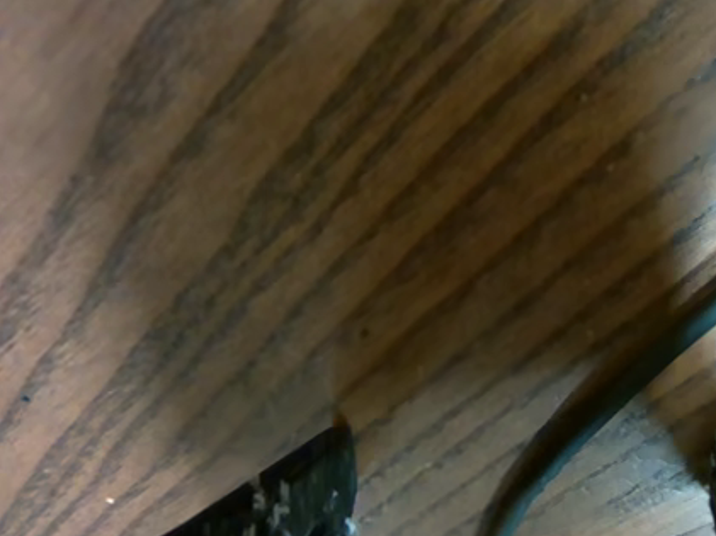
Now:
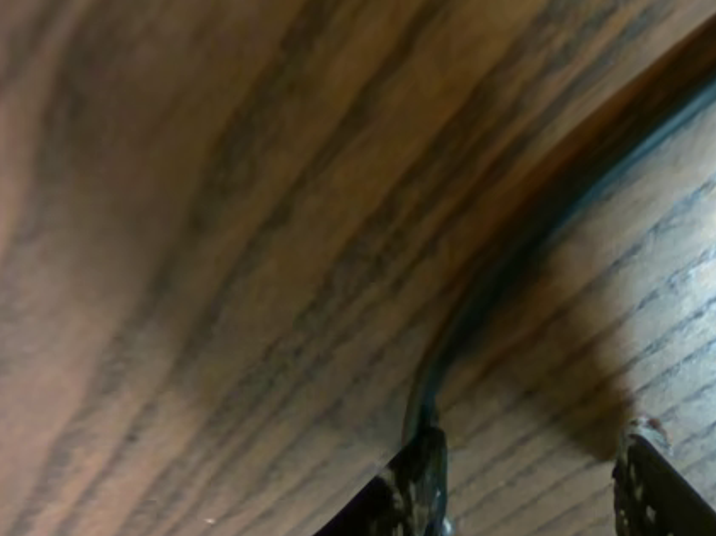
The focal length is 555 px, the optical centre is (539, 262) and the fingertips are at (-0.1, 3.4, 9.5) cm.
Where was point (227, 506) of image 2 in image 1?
[129, 483]
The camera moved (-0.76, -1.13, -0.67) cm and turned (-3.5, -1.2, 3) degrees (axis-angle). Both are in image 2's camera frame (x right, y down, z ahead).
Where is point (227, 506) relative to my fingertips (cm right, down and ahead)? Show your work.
In image 1: (129, 483)
Lens distortion: small
Corrected for the turn = (129, 483) rotated by (3.5, 1.2, -3) degrees = (166, 462)
Shift in x = 166 − 227 = -61 px
Pixels from centre = 166 − 539 = -373 px
Depth = (focal length × move right − pixels from centre × move ahead) ÷ shift = (555 × (-0.76) − (-373) × (-0.67)) ÷ (-61) = (-421.8 − 249.91) ÷ (-61) = -671.71 ÷ (-61) = 11.0 cm
Right of the camera = (x − centre x) × depth ÷ focal length = (227 − 539) × 11.0 ÷ 555 = -6.2 cm
Down from the camera = (y − centre y) × depth ÷ focal length = (506 − 262) × 11.0 ÷ 555 = 4.8 cm
From the fingertips = (right, down, depth) − fingertips = (-6.2, 4.8, 11.0) − (-0.1, 3.4, 9.5) = (-6.1, 1.4, 1.5) cm
Between the fingers? no
